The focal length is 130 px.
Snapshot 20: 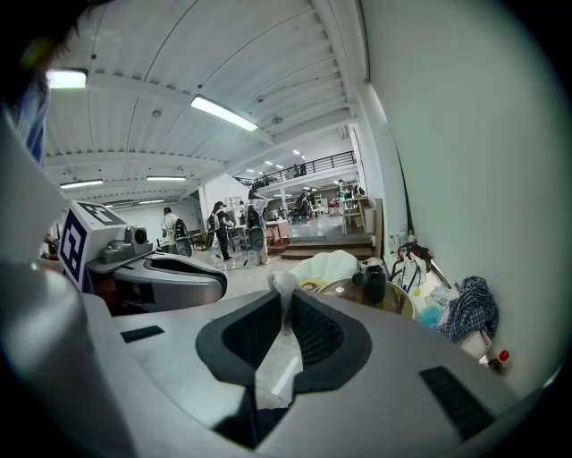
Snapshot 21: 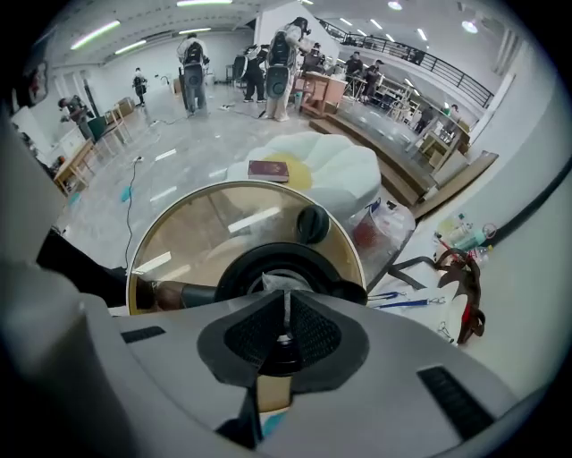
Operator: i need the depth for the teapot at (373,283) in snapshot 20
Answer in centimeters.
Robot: 63 centimetres
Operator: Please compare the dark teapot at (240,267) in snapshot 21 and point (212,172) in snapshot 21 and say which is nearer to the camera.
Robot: The dark teapot at (240,267) in snapshot 21
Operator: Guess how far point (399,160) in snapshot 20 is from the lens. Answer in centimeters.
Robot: 119 centimetres
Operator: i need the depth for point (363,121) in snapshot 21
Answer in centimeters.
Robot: 180 centimetres
